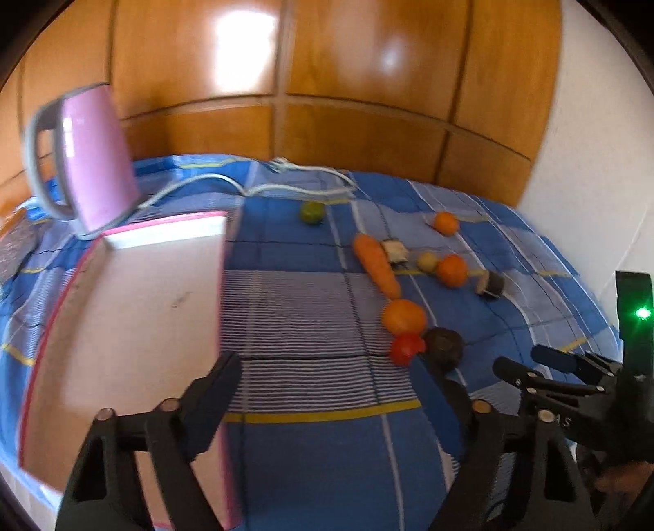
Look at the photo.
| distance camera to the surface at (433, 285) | 273 millimeters. |
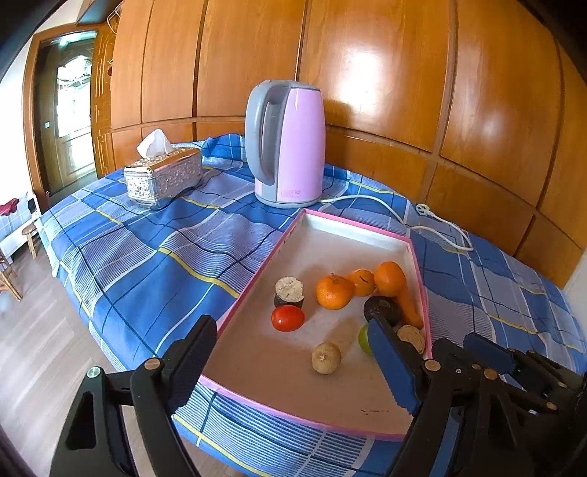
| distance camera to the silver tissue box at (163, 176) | 392 millimeters. |
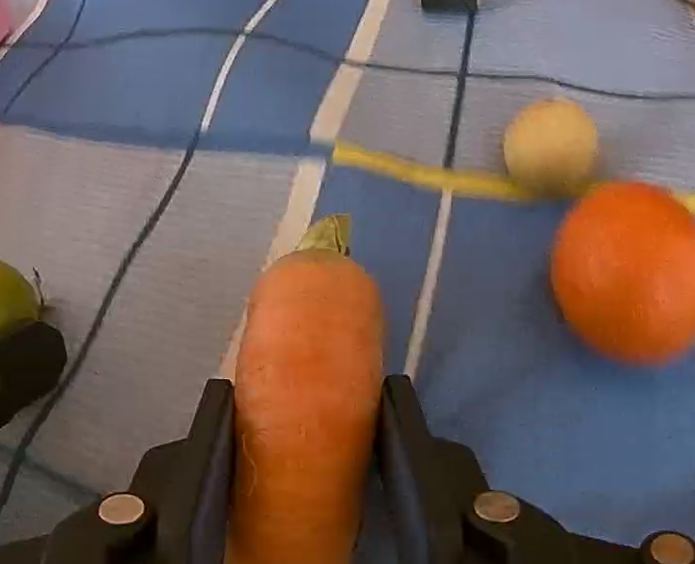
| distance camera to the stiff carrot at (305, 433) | 102 millimeters. |
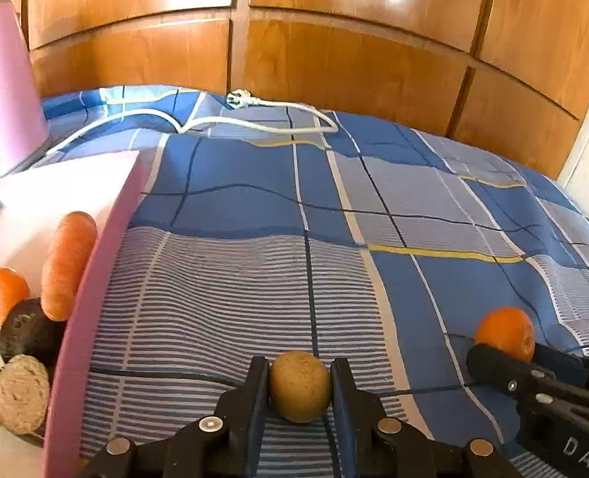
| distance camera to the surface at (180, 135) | 283 millimeters. |
